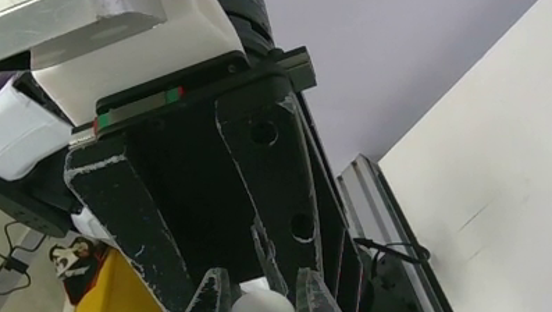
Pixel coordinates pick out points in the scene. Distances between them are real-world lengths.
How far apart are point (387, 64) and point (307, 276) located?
67.0 cm

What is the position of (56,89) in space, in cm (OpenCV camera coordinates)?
(-6.6, -2.0, 18.2)

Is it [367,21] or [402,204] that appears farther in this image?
[367,21]

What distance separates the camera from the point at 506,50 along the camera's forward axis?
2.306 feet

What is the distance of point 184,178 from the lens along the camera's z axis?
195 mm

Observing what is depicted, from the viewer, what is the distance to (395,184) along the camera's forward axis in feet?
2.381

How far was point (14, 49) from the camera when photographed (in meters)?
0.139

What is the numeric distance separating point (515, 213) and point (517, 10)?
31.7 cm

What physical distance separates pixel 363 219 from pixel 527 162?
0.718 feet

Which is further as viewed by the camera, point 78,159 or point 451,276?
point 451,276

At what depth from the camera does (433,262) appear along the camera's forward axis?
1.965 ft

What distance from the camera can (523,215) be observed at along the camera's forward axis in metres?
0.541

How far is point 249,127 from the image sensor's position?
0.170 meters

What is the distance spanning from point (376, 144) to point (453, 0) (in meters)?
0.205

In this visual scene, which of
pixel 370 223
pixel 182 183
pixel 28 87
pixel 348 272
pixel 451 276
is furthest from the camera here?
pixel 370 223

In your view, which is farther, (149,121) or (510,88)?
(510,88)

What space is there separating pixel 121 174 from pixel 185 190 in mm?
28

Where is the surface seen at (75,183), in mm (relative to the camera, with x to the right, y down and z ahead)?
(-58, 8, 174)

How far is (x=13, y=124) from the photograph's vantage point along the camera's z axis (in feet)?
1.264

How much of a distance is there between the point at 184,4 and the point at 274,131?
0.043 meters

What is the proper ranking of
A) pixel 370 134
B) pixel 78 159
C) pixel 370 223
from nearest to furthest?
pixel 78 159 → pixel 370 223 → pixel 370 134

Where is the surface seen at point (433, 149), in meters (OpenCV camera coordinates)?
(0.185, -0.006, 0.708)

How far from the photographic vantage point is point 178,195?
0.654 feet
